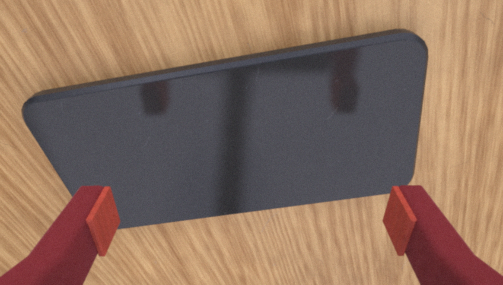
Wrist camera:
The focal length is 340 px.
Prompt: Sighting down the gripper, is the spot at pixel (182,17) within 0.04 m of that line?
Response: no

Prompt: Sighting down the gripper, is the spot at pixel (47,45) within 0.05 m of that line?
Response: no

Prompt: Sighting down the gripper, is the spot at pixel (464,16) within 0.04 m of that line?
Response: no

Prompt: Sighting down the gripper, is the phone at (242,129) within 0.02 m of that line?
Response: yes

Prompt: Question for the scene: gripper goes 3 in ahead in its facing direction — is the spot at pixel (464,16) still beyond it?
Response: no

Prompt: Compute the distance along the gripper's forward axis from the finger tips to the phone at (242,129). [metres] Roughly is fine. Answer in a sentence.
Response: The axial distance from the jaws to the phone at (242,129) is 0.04 m.

